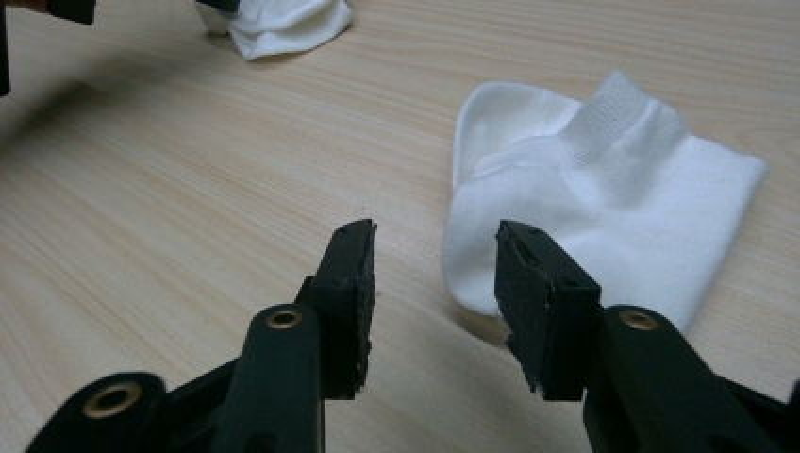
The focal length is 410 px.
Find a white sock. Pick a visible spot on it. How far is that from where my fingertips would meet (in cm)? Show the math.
Where the fingertips would meet: at (431, 250), depth ≈ 11.2 cm
White sock: at (634, 191), depth ≈ 13.1 cm
Ahead = object depth − fingertip depth = 13.1 − 11.2 = 1.9 cm
Right of the fingertips ≈ 6.7 cm
Down from the fingertips ≈ -1.8 cm
Total distance = √(ahead² + right² + down²) = √(1.9² + 6.7² + (-1.8)²) = 7.2 cm
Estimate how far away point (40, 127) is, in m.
0.236
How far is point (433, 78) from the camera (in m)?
0.204
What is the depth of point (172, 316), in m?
0.150
